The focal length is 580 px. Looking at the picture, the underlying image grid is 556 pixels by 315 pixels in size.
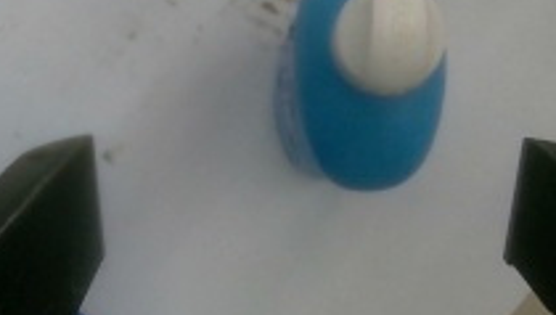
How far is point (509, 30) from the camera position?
0.362 meters

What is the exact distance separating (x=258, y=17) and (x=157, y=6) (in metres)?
0.062

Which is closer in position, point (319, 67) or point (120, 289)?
point (319, 67)

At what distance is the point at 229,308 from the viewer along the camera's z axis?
0.355m

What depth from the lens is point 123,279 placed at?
351 millimetres

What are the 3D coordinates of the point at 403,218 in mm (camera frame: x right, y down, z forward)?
(77, 38, 361)

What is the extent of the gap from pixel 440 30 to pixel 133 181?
0.234 meters

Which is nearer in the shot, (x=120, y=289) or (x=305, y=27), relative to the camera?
(x=305, y=27)

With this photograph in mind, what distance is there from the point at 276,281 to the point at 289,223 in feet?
0.121

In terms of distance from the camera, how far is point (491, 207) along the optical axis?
364 millimetres

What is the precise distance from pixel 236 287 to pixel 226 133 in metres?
0.095

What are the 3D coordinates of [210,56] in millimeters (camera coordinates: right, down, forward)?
(-42, -62, 352)

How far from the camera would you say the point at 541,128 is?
0.365m

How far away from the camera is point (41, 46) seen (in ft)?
1.136

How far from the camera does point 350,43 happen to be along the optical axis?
0.166 meters

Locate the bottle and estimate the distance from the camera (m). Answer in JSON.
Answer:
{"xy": [369, 78], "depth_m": 0.168}

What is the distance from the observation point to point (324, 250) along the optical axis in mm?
358
